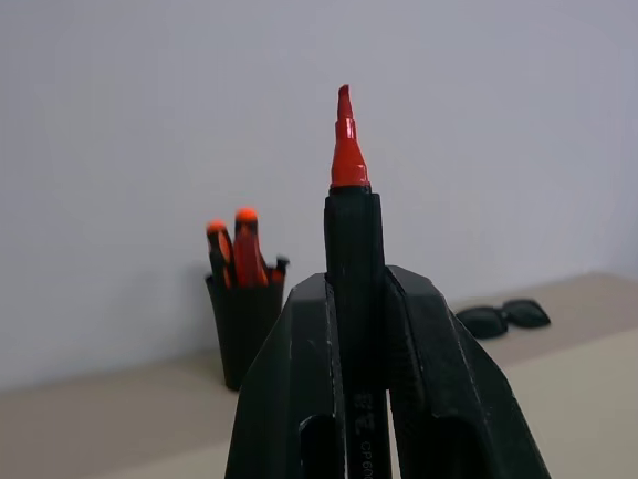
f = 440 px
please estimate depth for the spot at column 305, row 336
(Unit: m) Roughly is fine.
approx. 0.07 meters
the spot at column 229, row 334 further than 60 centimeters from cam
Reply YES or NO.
NO
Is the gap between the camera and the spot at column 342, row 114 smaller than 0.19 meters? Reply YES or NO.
YES
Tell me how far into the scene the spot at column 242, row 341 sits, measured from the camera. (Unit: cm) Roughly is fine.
approx. 44 centimeters
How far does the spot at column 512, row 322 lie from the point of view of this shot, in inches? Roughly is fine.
approx. 22 inches
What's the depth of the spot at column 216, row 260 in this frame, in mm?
approx. 425 millimeters
